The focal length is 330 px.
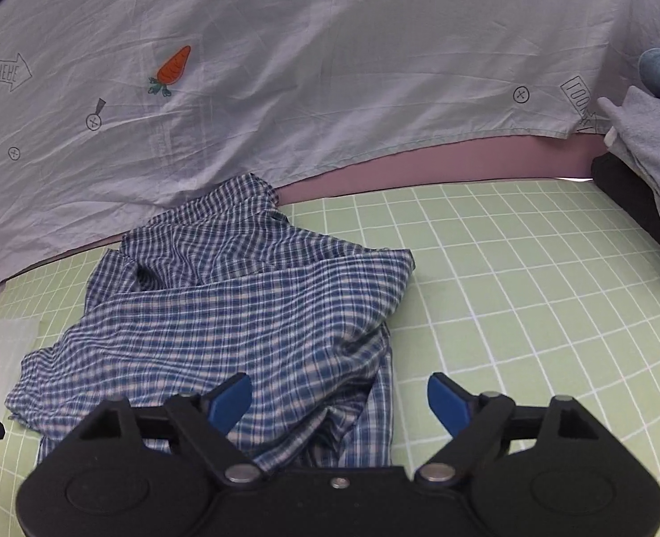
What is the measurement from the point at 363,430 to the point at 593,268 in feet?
0.945

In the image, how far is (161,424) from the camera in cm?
7.6

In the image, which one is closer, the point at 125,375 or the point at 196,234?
the point at 125,375

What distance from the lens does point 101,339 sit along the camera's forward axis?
0.767 ft

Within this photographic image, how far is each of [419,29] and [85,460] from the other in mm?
434

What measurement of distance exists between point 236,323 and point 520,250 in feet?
0.914

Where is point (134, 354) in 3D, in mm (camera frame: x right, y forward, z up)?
(-153, 221, -64)

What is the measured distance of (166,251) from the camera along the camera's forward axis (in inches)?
13.24

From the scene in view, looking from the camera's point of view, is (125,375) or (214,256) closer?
(125,375)

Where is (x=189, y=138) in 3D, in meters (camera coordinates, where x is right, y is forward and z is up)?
(-0.173, 0.364, 0.162)

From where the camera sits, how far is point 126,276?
1.037 feet

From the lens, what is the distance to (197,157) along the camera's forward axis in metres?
0.382

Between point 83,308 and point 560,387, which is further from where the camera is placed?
point 83,308

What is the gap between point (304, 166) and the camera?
40.3 cm

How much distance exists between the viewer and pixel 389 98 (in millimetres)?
365

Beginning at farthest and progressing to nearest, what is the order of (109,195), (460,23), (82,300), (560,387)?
(109,195) > (82,300) > (460,23) > (560,387)

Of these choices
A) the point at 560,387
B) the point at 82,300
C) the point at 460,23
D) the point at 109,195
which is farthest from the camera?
the point at 109,195

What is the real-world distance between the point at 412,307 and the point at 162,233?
283 millimetres

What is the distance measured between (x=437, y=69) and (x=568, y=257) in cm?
26.5

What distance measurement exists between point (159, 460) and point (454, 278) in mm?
277

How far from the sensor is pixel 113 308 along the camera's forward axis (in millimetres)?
248

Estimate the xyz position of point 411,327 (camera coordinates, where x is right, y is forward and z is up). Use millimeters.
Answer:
(64, 253, -46)

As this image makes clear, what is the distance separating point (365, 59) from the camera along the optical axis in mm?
330
